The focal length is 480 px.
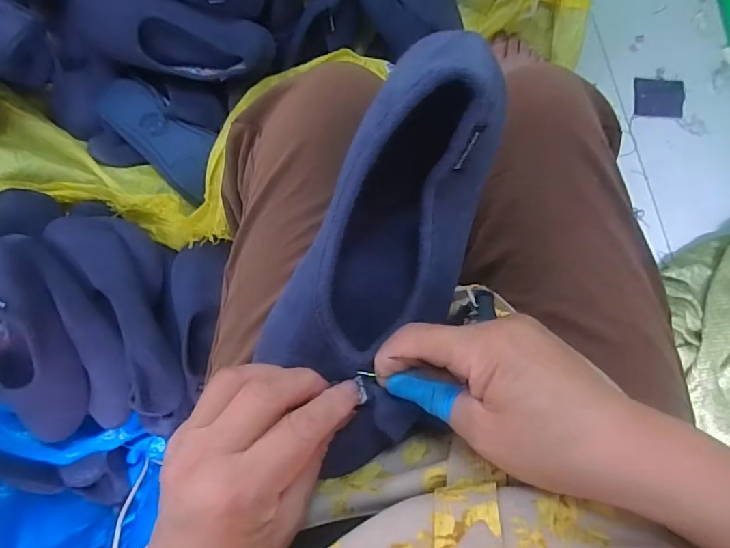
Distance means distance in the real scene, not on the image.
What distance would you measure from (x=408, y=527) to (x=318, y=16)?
69.7cm

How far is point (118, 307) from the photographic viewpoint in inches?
22.60

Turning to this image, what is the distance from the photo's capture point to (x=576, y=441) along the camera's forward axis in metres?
0.20

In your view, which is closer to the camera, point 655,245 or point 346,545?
point 346,545

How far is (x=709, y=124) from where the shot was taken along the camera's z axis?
0.79m

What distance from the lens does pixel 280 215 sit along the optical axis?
300mm

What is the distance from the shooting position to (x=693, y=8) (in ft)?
2.58

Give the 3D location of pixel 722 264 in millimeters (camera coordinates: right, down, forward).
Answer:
(569, -16, 765)

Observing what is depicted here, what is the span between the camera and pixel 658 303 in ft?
1.12

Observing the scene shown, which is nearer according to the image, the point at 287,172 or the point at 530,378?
the point at 530,378

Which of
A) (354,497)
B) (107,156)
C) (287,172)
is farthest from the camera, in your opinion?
(107,156)

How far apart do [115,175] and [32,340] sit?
22.7 centimetres

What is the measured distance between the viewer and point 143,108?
2.080 ft

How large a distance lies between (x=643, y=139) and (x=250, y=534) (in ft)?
2.77

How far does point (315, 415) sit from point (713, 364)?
781mm

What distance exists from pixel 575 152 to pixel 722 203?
2.071 ft

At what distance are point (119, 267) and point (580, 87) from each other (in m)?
0.53

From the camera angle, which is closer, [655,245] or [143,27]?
[143,27]

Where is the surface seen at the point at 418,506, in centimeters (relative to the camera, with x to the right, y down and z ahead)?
(2.6, 11.3, 23.2)

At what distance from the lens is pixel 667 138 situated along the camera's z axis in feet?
2.60

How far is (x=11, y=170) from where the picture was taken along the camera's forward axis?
0.60 m

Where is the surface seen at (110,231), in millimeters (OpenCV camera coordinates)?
(-313, -52, 591)

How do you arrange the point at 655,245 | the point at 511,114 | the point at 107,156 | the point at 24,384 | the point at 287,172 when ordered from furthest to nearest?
the point at 655,245 → the point at 107,156 → the point at 24,384 → the point at 511,114 → the point at 287,172
